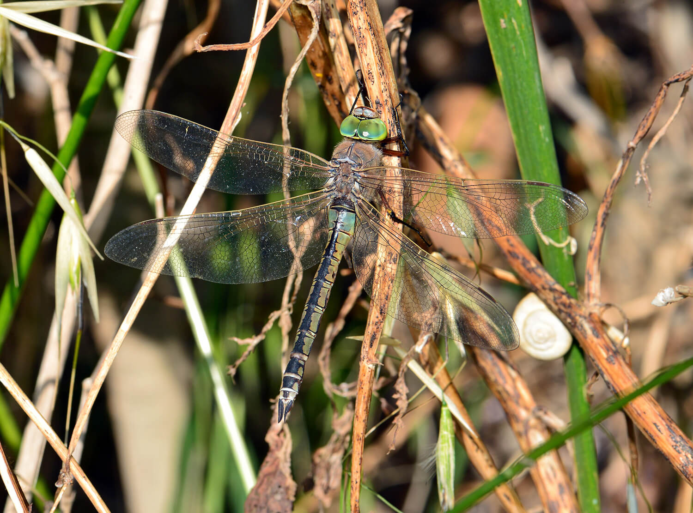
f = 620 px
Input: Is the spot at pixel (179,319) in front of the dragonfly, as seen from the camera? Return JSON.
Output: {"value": false}
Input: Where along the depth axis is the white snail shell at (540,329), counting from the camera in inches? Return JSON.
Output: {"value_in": 4.4}
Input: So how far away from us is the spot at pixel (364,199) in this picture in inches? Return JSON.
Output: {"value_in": 4.8}
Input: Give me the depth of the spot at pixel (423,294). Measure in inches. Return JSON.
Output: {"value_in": 4.4}
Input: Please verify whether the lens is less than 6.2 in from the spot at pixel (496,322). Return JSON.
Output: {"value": true}
